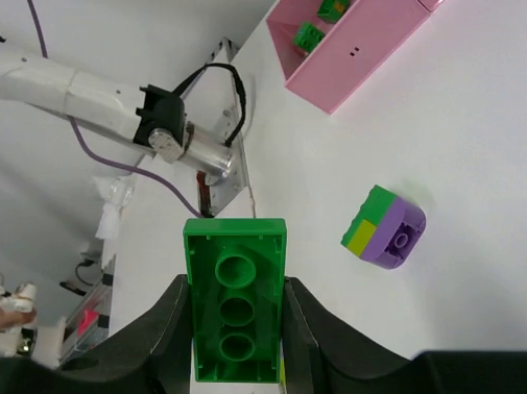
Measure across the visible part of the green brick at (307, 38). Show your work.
True size: about 3.4 cm
Endpoints: (301, 48), (315, 27)
Size in the image = sqrt((315 - 301)^2 + (48 - 27)^2) = 25 px
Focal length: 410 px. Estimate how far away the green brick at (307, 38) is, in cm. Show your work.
Depth = focal length * true size / size in the image = 410 * 3.4 / 25 = 55.8 cm
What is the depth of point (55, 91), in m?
0.529
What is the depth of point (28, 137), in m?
1.063
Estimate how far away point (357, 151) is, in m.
0.449
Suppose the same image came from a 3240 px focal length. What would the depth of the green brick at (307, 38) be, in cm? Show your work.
Depth = focal length * true size / size in the image = 3240 * 3.4 / 25 = 440.6 cm
